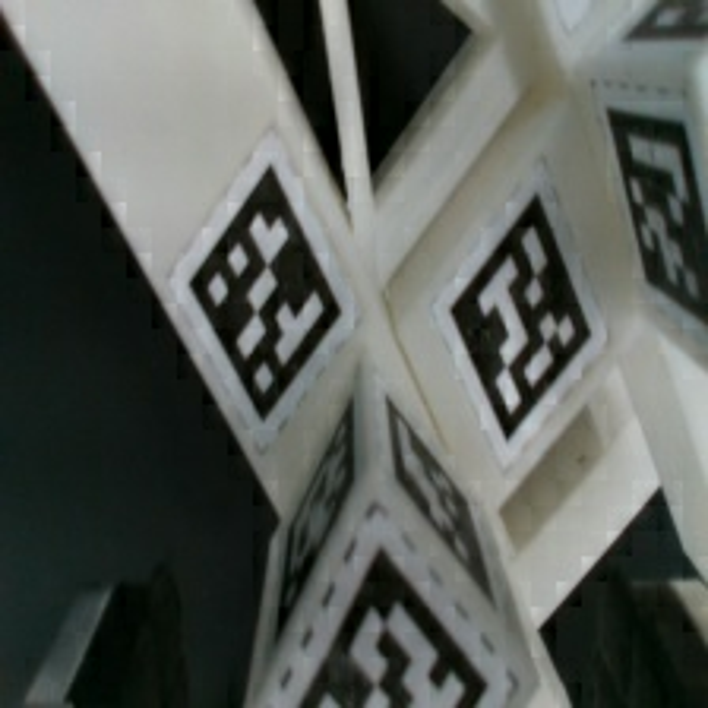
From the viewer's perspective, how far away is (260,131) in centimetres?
8.8

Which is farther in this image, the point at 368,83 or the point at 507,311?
the point at 368,83

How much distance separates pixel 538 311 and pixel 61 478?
184mm

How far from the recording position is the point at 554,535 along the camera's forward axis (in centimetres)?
19.0

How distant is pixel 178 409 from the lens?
19.4 cm

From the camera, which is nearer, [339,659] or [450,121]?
[339,659]

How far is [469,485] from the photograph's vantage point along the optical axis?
0.102 meters

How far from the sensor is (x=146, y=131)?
0.086 meters

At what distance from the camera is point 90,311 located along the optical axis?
18.8 centimetres

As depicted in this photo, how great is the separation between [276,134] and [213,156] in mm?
11

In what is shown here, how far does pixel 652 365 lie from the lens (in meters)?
0.106

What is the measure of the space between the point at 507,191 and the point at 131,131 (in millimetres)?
67

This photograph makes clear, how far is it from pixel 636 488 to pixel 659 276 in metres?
0.120

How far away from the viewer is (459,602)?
0.070m

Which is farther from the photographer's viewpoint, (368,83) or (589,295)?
(368,83)

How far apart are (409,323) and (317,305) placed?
1.8 cm

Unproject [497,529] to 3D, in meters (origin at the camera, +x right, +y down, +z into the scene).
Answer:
(0.053, 0.038, 0.189)

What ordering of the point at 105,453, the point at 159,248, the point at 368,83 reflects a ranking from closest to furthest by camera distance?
1. the point at 159,248
2. the point at 368,83
3. the point at 105,453

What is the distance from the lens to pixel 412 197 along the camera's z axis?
0.100m

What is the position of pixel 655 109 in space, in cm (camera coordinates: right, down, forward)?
(4.2, -1.9, 7.1)

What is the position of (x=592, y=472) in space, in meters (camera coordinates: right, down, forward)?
(0.087, 0.026, 0.186)

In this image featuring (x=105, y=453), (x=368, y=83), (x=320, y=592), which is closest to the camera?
(x=320, y=592)

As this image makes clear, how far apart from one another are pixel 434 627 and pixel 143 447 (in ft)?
0.515
